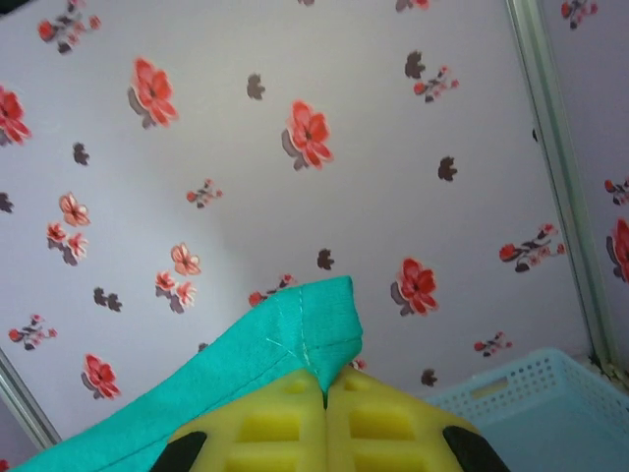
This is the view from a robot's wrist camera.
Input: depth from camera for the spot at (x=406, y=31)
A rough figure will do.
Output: 24 in
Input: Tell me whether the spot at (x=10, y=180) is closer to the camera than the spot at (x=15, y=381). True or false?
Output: true
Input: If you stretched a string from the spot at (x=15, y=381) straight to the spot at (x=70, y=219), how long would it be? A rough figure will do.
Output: 17 in
